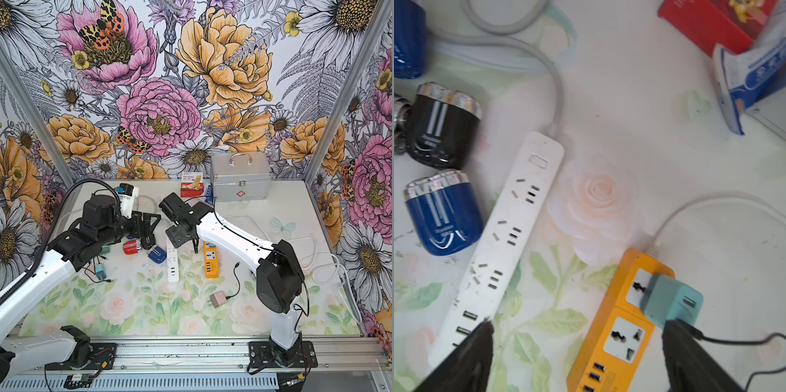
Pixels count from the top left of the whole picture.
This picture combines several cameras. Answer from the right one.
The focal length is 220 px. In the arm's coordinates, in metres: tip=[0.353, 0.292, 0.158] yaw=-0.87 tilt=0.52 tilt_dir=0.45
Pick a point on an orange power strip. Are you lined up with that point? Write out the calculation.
Orange power strip: pixel (590, 349)
Where the gripper would land: (560, 259)
Error right in the image ≈ 0.031 m
Error up in the image ≈ -0.081 m
Image right, in the arm's axes = (cos(yaw), sin(yaw)) = (cos(-0.87), sin(-0.87)) = (0.645, -0.764)
Image up, in the arm's axes = (-sin(yaw), cos(yaw)) = (0.764, 0.645)
Move = error right · image right + error up · image up = 0.031 · (0.645, -0.764) + (-0.081) · (0.764, 0.645) = (-0.042, -0.076) m
New position = tip + move = (0.353, 0.292) + (-0.042, -0.076) = (0.311, 0.216) m
Distance to move = √((-0.042)² + (-0.076)²) = 0.087 m
Lined up (within 0.02 m)? 0.087 ≥ 0.02, so no
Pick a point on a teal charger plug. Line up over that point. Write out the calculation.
Teal charger plug: pixel (672, 302)
Where the gripper would land: (560, 259)
Error right in the image ≈ 0.087 m
Error up in the image ≈ -0.020 m
Image right, in the arm's axes = (cos(yaw), sin(yaw)) = (cos(-0.87), sin(-0.87)) = (0.645, -0.764)
Image up, in the arm's axes = (-sin(yaw), cos(yaw)) = (0.764, 0.645)
Move = error right · image right + error up · image up = 0.087 · (0.645, -0.764) + (-0.020) · (0.764, 0.645) = (0.041, -0.079) m
New position = tip + move = (0.353, 0.292) + (0.041, -0.079) = (0.394, 0.213) m
Distance to move = √(0.041² + (-0.079)²) = 0.089 m
Lined up before the move (within 0.02 m)? 0.089 ≥ 0.02, so no
